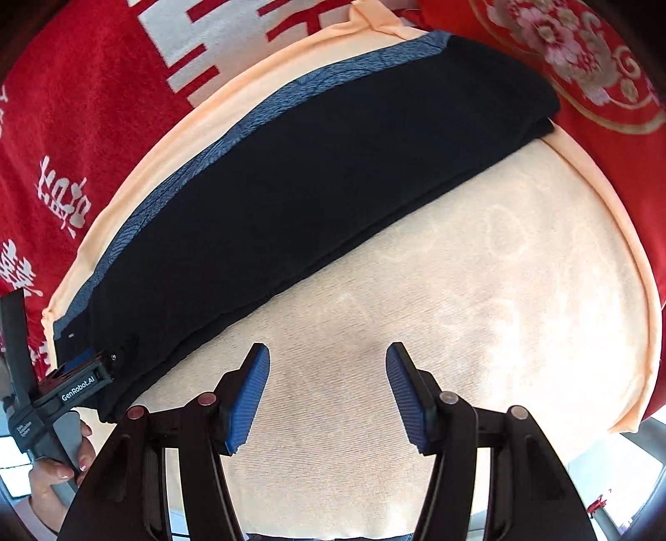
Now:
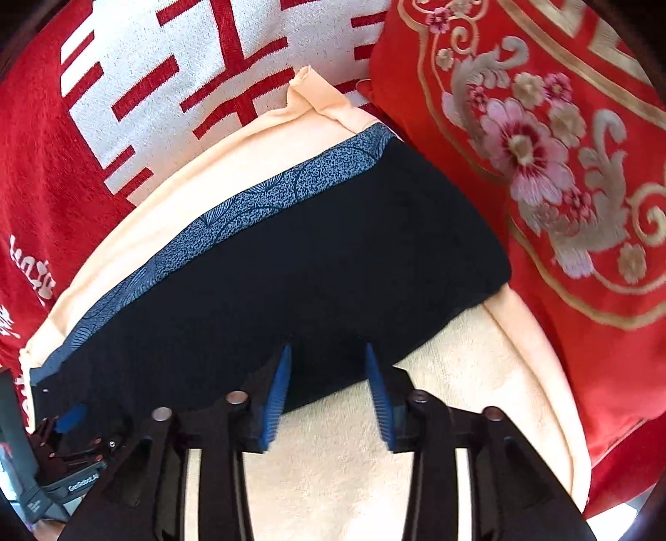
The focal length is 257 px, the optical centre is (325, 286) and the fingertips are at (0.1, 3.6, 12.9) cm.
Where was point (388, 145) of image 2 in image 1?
[453, 41]
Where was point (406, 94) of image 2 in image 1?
[454, 12]
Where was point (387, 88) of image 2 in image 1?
[436, 10]
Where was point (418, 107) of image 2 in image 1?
[466, 18]
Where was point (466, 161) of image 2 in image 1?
[508, 47]
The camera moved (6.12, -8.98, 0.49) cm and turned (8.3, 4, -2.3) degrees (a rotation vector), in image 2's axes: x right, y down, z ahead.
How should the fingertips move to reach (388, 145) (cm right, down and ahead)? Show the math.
Same point in image 1: (453, 41)
Lens distortion: too large to triangulate
Depth by eye ≈ 14.5 cm
Right of the camera ≈ 4.1 cm
Down from the camera ≈ -9.2 cm
Offset = (right, down, depth) - fingertips = (4.1, -9.2, 14.5) - (0.1, 3.6, 12.9) = (4.0, -12.8, 1.6) cm
If I closed now, would that point be between the fingertips? no
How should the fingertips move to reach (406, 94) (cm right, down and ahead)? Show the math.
Same point in image 1: (454, 12)
Lens distortion: too large to triangulate
Depth by eye ≈ 13.6 cm
Right of the camera ≈ 5.7 cm
Down from the camera ≈ -13.5 cm
Offset = (right, down, depth) - fingertips = (5.7, -13.5, 13.6) - (0.1, 3.6, 12.9) = (5.6, -17.1, 0.7) cm
If I closed now, would that point be between the fingertips? no
